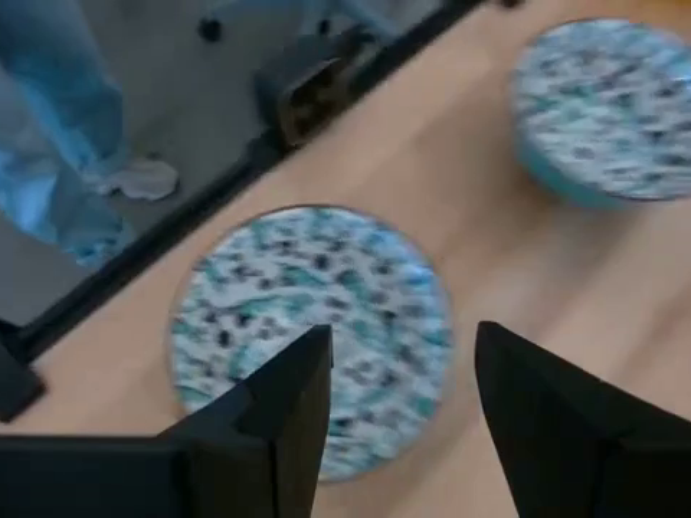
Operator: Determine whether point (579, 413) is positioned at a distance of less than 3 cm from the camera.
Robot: no
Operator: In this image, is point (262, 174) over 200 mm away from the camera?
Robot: yes
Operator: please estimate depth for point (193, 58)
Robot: 119.6 cm
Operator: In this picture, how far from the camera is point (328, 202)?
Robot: 27.8 cm
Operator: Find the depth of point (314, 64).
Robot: 26.0 cm
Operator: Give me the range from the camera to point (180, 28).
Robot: 123.3 cm
